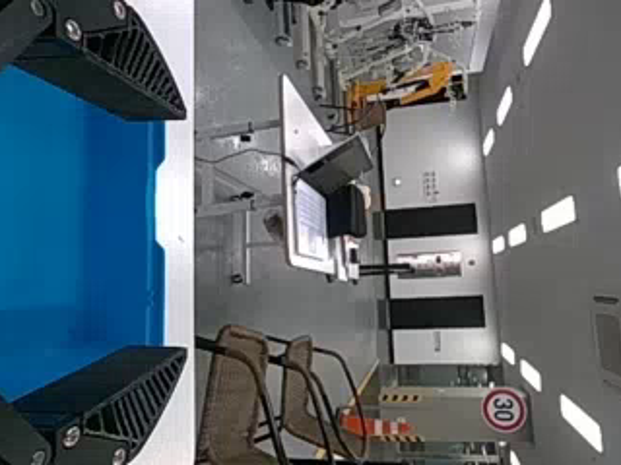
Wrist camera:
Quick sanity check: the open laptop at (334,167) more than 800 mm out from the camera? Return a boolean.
true
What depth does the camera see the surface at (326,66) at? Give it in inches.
203.3 in
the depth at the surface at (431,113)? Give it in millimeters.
7777 mm
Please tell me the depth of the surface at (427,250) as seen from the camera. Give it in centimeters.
819.7 cm
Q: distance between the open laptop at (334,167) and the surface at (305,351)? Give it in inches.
41.7 in
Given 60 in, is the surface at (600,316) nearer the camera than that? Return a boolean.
false
